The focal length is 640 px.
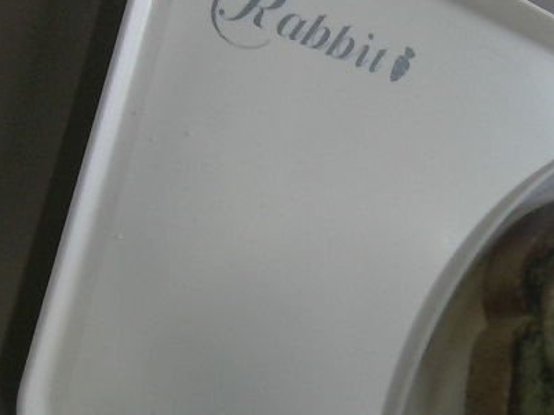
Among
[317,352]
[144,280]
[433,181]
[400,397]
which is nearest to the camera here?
[400,397]

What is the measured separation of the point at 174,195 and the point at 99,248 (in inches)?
1.21

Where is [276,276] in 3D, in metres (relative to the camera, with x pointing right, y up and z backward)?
(0.000, -0.026, -0.245)

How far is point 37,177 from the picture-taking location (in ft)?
0.70

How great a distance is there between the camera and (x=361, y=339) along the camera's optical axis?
0.26 metres

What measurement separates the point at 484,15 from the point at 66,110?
186 mm

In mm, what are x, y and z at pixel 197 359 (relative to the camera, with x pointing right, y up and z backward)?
(-28, -54, -232)

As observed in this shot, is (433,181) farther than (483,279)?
Yes

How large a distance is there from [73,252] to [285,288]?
78mm

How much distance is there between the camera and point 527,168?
296 mm

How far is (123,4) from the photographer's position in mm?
224

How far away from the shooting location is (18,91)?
8.29 inches

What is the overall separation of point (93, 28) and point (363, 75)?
106 millimetres

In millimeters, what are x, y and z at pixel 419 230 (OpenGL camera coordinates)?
(61, -10, -271)

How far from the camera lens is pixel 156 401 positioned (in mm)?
226

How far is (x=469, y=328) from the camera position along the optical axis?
164mm

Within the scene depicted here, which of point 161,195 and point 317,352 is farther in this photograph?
point 317,352

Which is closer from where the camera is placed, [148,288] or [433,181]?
[148,288]

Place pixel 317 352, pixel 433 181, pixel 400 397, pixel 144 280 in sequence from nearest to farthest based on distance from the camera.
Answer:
pixel 400 397, pixel 144 280, pixel 317 352, pixel 433 181

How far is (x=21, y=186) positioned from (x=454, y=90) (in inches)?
7.06

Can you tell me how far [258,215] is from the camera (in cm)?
24.2

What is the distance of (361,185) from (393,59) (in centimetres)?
5.6

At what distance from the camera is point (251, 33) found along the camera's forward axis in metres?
0.24
